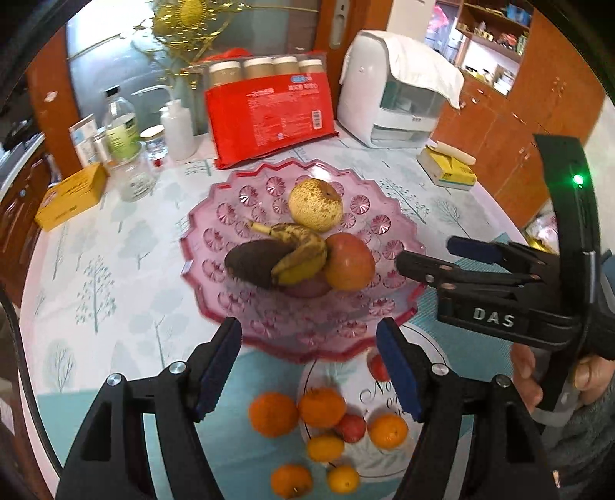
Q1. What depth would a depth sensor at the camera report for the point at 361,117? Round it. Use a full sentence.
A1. The point at 361,117 sits 47cm from the camera.

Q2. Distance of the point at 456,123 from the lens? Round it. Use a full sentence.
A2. The distance from the camera to the point at 456,123 is 148cm.

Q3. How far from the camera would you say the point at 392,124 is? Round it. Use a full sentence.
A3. The z-distance from the camera to the point at 392,124 is 45cm.

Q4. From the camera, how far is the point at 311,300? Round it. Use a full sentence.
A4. The distance between the lens and the point at 311,300 is 28cm.

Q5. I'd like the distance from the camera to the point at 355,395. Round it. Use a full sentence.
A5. The camera is separated from the point at 355,395 by 23cm.

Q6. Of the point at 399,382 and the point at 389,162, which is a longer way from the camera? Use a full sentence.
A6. Between the point at 399,382 and the point at 389,162, the greater distance from the camera belongs to the point at 389,162.

